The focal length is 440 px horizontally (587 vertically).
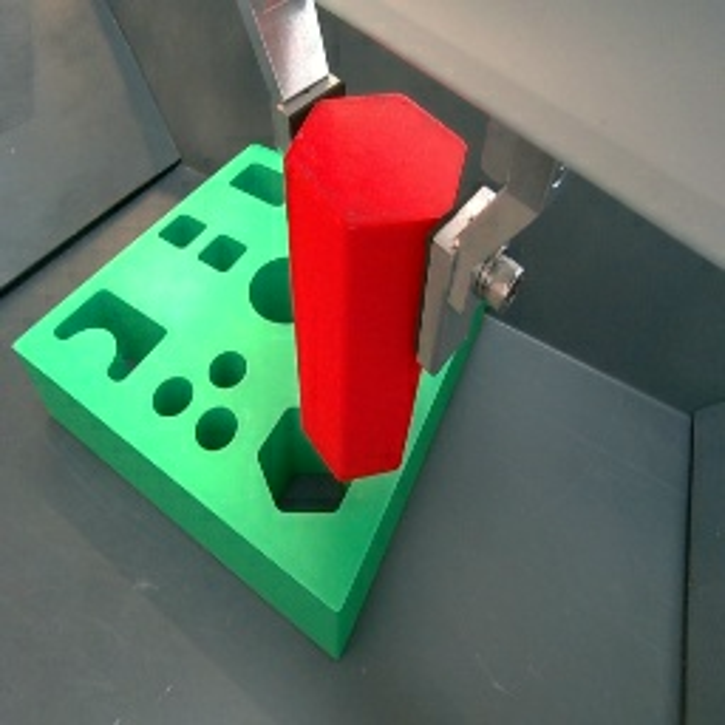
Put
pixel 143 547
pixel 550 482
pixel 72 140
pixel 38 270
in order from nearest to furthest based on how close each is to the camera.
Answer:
1. pixel 143 547
2. pixel 550 482
3. pixel 38 270
4. pixel 72 140

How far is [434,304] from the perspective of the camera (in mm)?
123

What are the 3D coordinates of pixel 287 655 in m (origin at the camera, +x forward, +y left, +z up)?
(0.223, 0.034, -0.112)

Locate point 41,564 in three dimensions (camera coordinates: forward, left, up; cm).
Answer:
(24.2, 17.3, -8.4)

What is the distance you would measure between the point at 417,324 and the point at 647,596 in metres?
0.207

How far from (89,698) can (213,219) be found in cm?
23.8

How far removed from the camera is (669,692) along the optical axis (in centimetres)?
22.0

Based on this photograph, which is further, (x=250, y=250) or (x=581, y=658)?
(x=250, y=250)

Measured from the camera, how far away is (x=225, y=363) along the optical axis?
266 mm

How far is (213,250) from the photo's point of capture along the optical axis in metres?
0.324

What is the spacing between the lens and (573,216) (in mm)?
307

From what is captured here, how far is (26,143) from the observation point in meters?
0.379

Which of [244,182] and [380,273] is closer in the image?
[380,273]

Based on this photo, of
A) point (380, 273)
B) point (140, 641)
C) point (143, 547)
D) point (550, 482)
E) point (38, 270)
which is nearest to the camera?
point (380, 273)

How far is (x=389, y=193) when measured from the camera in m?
0.118

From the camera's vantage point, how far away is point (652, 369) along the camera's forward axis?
12.36 inches

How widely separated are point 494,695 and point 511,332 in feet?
0.666

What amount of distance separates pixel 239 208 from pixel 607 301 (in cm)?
27.8

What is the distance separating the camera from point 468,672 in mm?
221

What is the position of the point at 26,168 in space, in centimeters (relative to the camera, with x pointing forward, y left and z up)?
(37.5, 28.1, 12.5)

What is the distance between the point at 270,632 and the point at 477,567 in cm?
11.7

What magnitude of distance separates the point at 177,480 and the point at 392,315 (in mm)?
139
